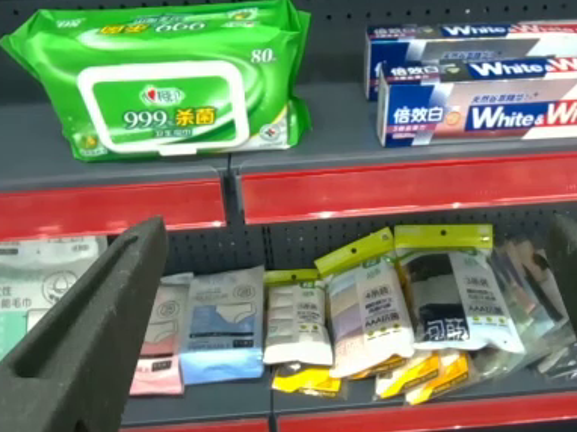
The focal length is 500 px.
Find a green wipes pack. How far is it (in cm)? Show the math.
Location: (168, 77)
Edge pixels: (45, 87), (295, 74)
Apparent size = √((295 - 45)² + (87 - 74)²) = 250 px
Physical size ≈ 18.2 cm
Distance = focal length × physical size / apparent size = 500 × 18.2 / 250 = 36.4 cm
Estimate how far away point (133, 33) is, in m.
0.35
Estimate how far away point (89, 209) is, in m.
0.40
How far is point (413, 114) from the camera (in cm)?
39.1
